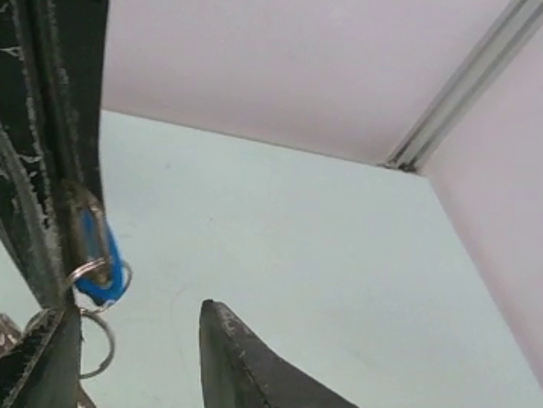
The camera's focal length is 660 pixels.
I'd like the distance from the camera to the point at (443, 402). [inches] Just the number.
24.9

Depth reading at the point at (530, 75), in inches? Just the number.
32.1

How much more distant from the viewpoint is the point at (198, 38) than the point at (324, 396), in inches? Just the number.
26.3

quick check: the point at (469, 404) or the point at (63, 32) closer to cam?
point at (63, 32)

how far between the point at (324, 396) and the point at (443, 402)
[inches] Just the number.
22.8

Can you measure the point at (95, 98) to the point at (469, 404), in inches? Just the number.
23.1

